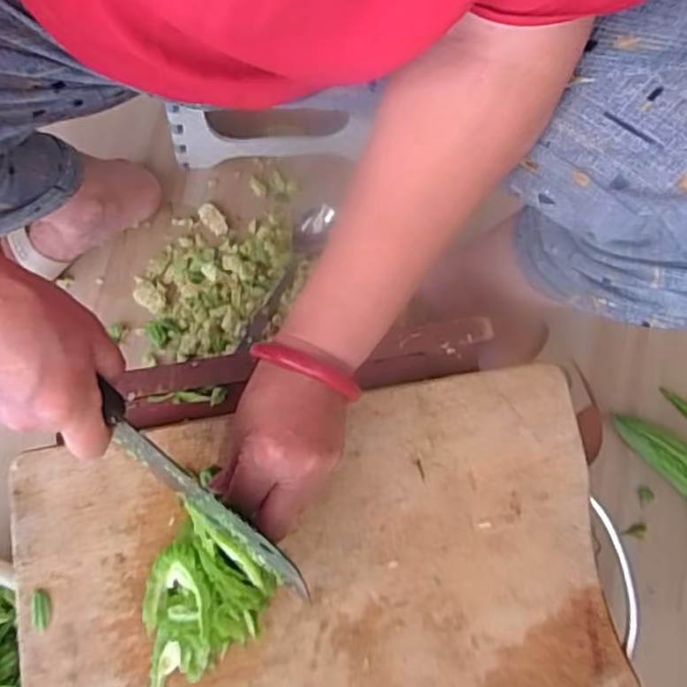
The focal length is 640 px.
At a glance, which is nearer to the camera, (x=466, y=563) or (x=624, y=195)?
(x=624, y=195)

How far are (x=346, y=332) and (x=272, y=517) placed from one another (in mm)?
113

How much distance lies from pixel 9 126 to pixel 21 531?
0.900 feet

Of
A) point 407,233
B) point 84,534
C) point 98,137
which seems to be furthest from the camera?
point 98,137

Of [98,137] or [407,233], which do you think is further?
[98,137]

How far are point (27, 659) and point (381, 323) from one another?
1.039 ft

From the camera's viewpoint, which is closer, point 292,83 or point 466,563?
point 292,83

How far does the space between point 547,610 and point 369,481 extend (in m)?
0.14

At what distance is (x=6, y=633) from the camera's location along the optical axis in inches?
22.85

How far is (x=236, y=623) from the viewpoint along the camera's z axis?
42.2 cm

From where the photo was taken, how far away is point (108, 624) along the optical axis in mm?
436

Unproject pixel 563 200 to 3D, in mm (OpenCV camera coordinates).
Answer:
(120, -80, 347)

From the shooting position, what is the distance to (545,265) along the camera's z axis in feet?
1.40

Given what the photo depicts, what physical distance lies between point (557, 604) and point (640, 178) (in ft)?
0.94

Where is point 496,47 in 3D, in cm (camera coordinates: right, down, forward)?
(7.2, -14.1, 29.4)

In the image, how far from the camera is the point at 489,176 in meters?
0.34

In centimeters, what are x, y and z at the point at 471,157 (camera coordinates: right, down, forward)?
(6.6, -9.9, 32.8)

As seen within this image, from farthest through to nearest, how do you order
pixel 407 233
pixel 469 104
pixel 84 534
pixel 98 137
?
1. pixel 98 137
2. pixel 84 534
3. pixel 407 233
4. pixel 469 104

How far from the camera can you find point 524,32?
27.8 cm

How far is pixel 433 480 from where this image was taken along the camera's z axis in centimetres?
45.7

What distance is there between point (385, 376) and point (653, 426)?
35.5 centimetres

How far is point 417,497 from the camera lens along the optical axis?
455mm

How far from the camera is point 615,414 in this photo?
0.70 metres
